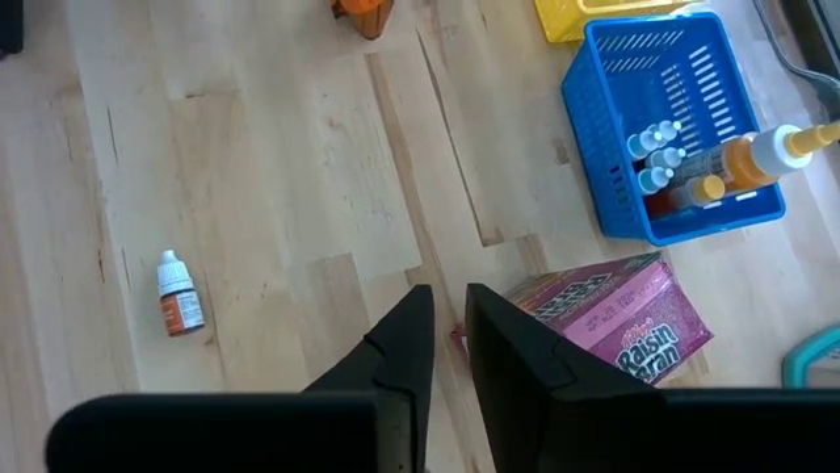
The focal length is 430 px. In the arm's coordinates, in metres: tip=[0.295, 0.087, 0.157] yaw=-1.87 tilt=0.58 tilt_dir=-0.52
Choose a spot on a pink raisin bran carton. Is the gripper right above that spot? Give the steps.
Pink raisin bran carton: pixel (614, 315)
Spot straight below the gripper: (396, 316)
Gap right in the image ≈ 0.075 m
Gap up in the image ≈ -0.001 m
Image right, in the arm's axes = (cos(yaw), sin(yaw)) = (cos(-1.87), sin(-1.87)) = (-0.295, -0.956)
Image up, in the arm's axes = (-sin(yaw), cos(yaw)) = (0.956, -0.295)
Move = gap right × image right + gap up × image up = 0.075 × (-0.295, -0.956) + (-0.001) × (0.956, -0.295) = (-0.023, -0.071) m
Target = tip + move = (0.295, 0.087) + (-0.023, -0.071) = (0.272, 0.016) m
Distance to move = √((-0.023)² + (-0.071)²) = 0.075 m
Lined up (within 0.02 m)? 0.075 ≥ 0.02, so no
